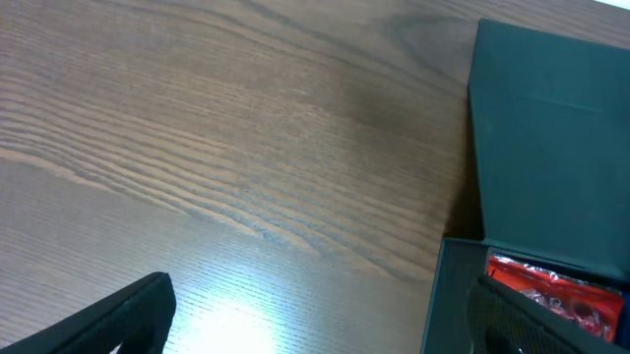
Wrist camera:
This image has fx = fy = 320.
Q1. how to center the jaws on the crinkled red packet? left or right, up or down, how much
A1. Right: 236mm; down: 149mm.

Q2. Is the crinkled red packet beyond where the jaws end up after a 300mm advance along their pointing direction?
A2. No.

